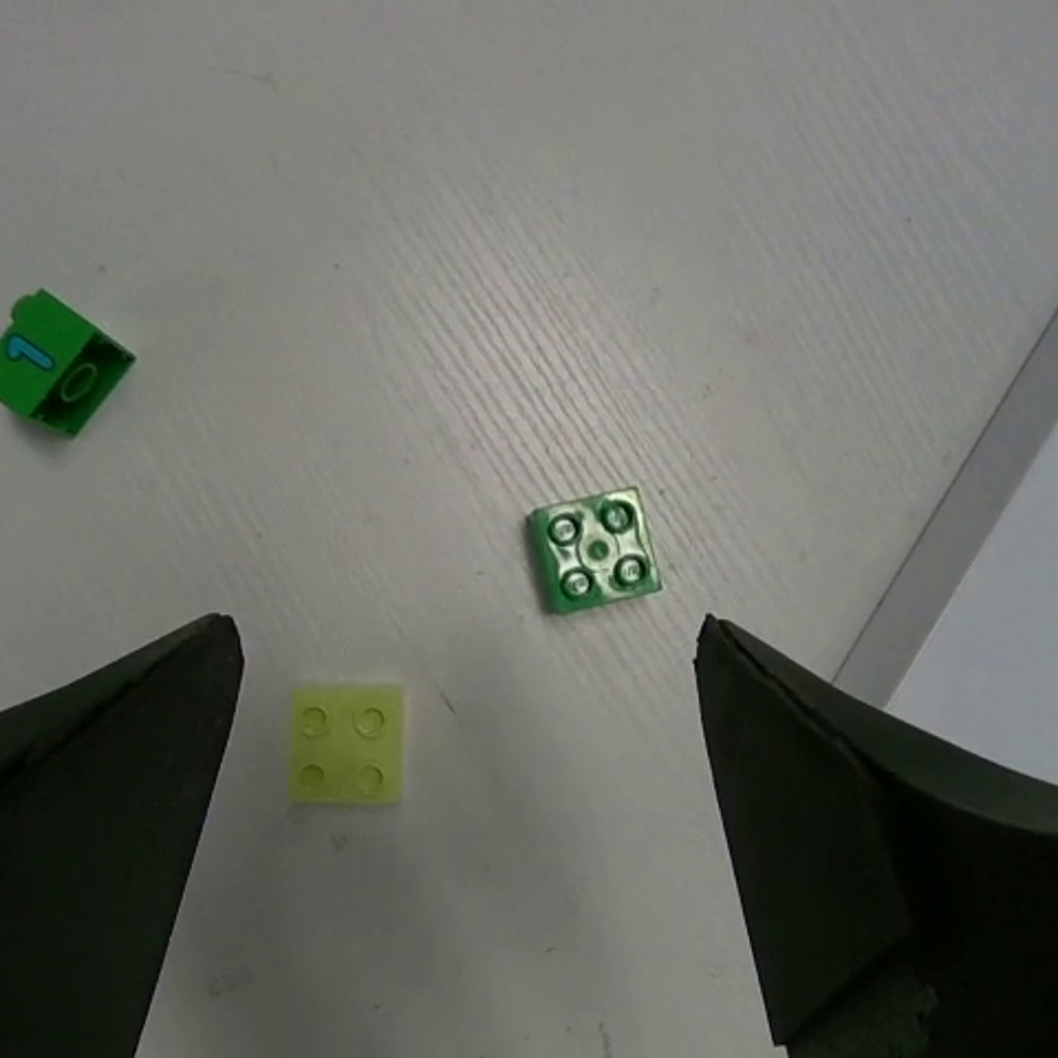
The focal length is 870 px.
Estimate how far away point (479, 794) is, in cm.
26.3
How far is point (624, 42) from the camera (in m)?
0.279
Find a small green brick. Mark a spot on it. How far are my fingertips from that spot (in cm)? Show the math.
Where the fingertips would meet: pixel (466, 638), depth: about 14.9 cm
Small green brick: pixel (54, 364), depth: about 23.3 cm
Ahead = object depth - fingertip depth = 23.3 - 14.9 = 8.4 cm
Right of the fingertips: about -11.6 cm
Down from the fingertips: about -6.5 cm
Distance = sqrt(ahead^2 + right^2 + down^2) = sqrt(8.4^2 + (-11.6)^2 + (-6.5)^2) = 15.7 cm
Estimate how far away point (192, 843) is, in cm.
13.1
